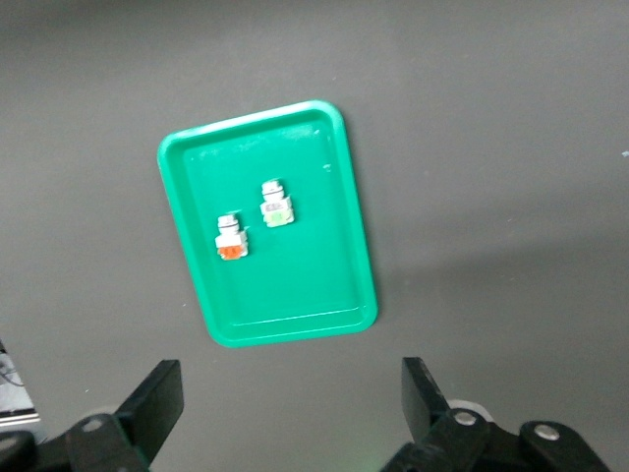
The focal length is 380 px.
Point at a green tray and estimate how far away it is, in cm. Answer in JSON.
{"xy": [302, 285], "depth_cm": 58.4}
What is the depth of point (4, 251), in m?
0.634
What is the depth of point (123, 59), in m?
0.528
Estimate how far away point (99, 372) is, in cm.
67.7
